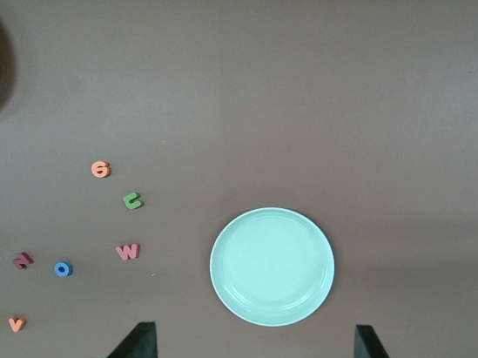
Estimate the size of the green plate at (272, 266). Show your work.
Actual size ≈ 19.9 cm
Edge pixels: (210, 267), (334, 267)
Apparent size = 334 - 210 = 124 px
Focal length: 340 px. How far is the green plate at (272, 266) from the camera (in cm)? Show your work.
Depth = focal length · actual size / apparent size = 340 · 19.9 / 124 = 54.6 cm
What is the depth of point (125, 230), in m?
0.557
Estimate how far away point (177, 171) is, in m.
0.537
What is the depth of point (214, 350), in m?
0.591
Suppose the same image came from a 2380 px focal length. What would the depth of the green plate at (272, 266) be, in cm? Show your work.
Depth = focal length · actual size / apparent size = 2380 · 19.9 / 124 = 382.0 cm
